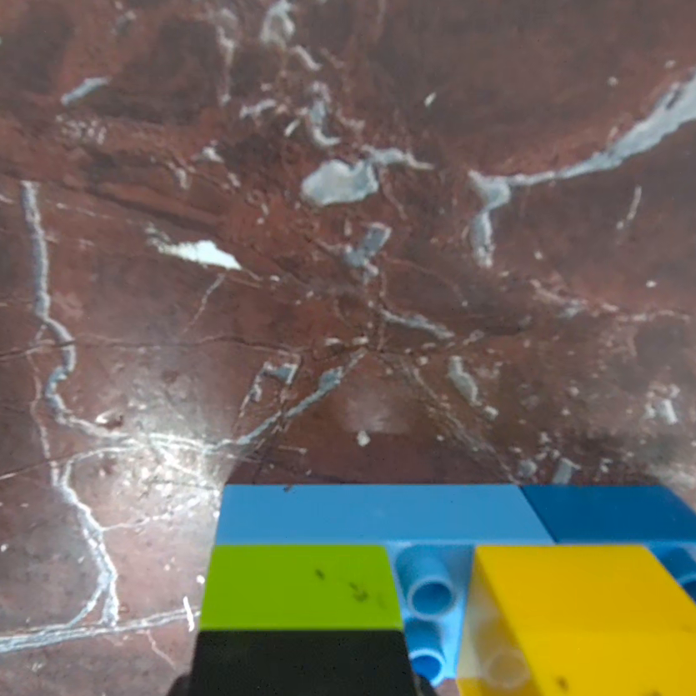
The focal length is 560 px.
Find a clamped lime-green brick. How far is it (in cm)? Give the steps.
Pixel: (268, 586)
Opposite edges: (206, 587), (395, 587)
Apparent span = 395 - 206 = 189 px
Real span: about 3.1 cm
Distance = focal length * real span / apparent span = 560 * 3.1 / 189 = 9.2 cm
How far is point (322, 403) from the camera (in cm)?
11.4
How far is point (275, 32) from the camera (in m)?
0.091
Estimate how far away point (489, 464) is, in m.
0.120
